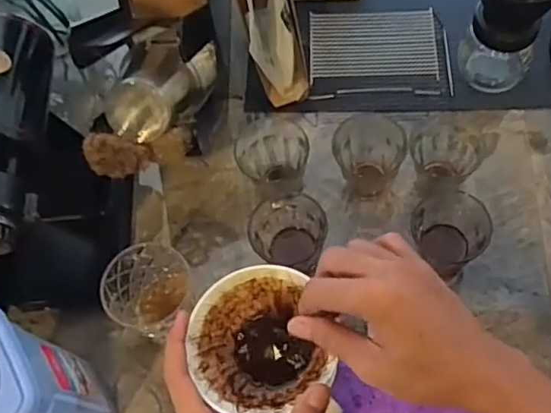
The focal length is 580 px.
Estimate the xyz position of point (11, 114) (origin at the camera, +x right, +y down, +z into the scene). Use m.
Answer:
(-0.231, -0.081, 0.546)

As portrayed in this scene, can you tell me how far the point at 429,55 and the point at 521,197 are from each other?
204mm

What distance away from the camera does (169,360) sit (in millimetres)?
418

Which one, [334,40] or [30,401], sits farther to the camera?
[334,40]

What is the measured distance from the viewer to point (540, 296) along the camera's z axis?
58.6 cm

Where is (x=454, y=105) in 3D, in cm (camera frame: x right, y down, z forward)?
(22.3, -12.5, 70.0)

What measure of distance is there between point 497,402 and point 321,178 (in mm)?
390

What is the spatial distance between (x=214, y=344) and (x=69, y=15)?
1.715 ft

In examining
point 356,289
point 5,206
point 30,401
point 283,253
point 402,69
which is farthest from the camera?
point 402,69

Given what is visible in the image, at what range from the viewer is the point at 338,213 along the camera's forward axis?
66.6cm

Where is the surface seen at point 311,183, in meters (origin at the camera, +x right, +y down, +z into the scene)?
(0.045, -0.027, 0.679)

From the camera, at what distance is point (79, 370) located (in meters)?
0.55

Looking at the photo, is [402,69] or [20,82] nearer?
[20,82]

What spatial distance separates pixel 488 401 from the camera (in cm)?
32.6

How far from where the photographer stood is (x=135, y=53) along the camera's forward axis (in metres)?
0.63

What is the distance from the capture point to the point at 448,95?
2.306ft

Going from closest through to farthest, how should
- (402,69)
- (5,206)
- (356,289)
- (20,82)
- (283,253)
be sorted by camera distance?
(356,289)
(5,206)
(20,82)
(283,253)
(402,69)

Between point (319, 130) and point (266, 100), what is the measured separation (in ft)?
0.26

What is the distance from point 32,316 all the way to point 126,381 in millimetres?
131

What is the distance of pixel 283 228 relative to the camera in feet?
2.05

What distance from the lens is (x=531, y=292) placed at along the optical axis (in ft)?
1.93

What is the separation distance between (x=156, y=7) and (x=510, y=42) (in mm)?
407

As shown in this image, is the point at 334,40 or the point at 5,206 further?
the point at 334,40
